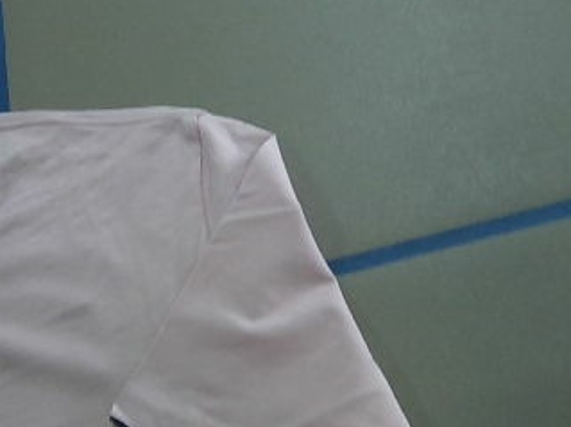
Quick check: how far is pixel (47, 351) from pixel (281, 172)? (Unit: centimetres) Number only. 15.3
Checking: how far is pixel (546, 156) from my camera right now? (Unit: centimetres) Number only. 43.8
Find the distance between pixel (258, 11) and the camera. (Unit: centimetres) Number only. 50.9
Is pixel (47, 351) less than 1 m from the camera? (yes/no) yes
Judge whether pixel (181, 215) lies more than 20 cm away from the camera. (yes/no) yes
